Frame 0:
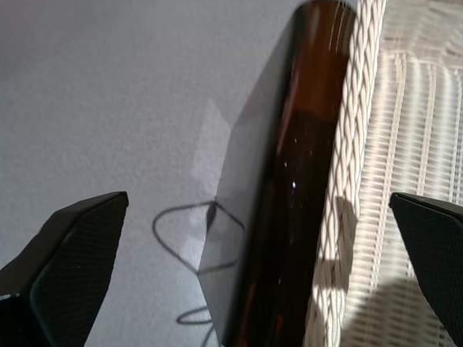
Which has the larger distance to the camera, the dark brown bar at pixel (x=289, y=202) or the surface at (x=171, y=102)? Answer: surface at (x=171, y=102)
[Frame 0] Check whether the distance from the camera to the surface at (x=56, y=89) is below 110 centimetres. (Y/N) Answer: Y
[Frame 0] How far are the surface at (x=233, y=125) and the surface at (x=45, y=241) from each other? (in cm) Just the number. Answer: 54.0
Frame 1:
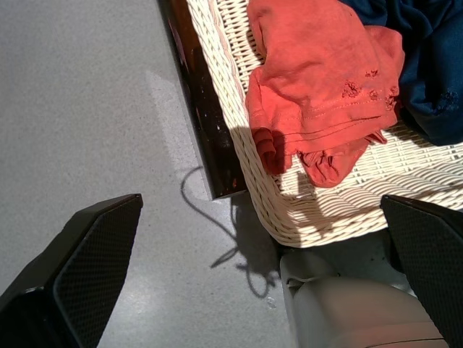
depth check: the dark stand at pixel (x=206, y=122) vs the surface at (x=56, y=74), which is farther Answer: surface at (x=56, y=74)
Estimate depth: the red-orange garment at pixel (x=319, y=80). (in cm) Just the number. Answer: 22.5
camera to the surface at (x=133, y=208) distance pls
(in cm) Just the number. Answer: 10.2
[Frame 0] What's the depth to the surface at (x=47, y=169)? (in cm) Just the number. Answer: 58.1
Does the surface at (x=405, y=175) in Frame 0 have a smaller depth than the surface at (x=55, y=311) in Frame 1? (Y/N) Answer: N
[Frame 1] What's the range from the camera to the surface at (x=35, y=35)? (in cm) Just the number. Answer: 65.4
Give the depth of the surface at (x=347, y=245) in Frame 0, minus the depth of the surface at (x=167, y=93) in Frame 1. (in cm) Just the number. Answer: -48.1
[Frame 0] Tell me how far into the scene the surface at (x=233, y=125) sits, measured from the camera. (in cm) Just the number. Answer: 59.8
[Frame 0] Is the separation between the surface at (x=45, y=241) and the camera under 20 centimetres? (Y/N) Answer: Y
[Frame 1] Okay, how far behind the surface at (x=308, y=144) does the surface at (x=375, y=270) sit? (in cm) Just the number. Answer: 33.9
